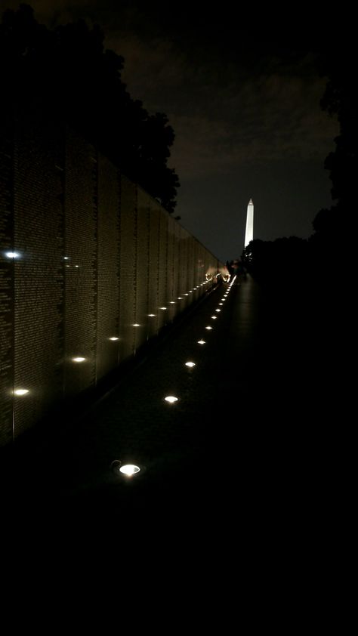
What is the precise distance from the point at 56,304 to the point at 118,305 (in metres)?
3.24

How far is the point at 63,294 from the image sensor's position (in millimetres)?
6164

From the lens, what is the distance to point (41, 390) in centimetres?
566

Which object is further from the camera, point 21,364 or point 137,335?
point 137,335

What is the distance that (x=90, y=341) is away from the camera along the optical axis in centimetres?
740

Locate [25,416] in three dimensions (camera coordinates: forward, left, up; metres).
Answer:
(5.24, 2.06, -1.32)

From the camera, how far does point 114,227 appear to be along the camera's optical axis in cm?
869

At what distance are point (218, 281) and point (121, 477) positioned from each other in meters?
48.5

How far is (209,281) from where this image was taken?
1523 inches

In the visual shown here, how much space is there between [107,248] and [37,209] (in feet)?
9.81

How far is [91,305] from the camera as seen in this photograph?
741 centimetres

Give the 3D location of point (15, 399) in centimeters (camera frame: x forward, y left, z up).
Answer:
(497, 208, -104)

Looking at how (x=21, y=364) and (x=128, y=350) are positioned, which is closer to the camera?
(x=21, y=364)

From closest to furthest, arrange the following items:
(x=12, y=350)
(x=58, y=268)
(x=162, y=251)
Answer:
(x=12, y=350) → (x=58, y=268) → (x=162, y=251)

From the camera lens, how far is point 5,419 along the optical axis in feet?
15.7

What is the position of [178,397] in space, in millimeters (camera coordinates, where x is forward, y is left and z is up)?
(7566, 7, -1545)

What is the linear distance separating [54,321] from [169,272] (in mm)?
10792

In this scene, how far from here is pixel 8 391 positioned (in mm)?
4797

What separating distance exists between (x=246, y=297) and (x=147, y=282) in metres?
19.6

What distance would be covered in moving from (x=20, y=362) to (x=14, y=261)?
4.22 ft

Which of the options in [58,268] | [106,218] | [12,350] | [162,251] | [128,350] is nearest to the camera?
[12,350]

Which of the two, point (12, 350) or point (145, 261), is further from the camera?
point (145, 261)

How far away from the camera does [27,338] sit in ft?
16.9
